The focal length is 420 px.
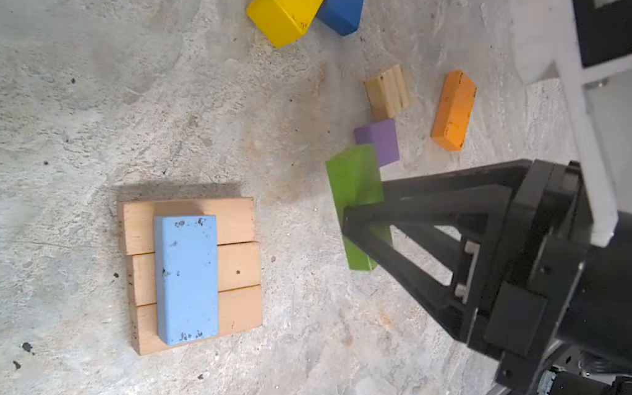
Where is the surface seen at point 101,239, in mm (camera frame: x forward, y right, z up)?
(205, -110, -21)

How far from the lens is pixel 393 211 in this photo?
0.200 meters

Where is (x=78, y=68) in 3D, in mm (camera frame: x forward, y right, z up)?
(200, -115, 57)

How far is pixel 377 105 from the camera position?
323 mm

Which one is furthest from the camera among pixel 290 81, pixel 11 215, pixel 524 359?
pixel 290 81

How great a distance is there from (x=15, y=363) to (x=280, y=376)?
157 mm

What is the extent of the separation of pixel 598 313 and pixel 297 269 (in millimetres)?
172

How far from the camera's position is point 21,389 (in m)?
0.180

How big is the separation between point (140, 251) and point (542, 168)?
197 mm

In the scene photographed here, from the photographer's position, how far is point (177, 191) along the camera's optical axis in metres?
0.230

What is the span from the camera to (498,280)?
17.1 centimetres

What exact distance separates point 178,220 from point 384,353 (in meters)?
0.219

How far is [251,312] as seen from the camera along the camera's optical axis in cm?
24.4

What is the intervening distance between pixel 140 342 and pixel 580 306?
199 millimetres

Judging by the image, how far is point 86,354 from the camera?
19.9 cm

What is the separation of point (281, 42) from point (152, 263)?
14.8 cm

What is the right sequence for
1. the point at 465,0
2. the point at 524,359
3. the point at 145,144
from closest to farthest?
the point at 524,359
the point at 145,144
the point at 465,0

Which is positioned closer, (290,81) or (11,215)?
(11,215)

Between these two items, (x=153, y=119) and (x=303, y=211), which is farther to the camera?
(x=303, y=211)

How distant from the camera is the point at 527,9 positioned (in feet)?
0.519

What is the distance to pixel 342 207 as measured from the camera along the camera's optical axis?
0.225m

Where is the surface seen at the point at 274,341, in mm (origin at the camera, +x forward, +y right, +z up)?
(272, -29, -92)

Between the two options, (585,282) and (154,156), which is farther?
(154,156)
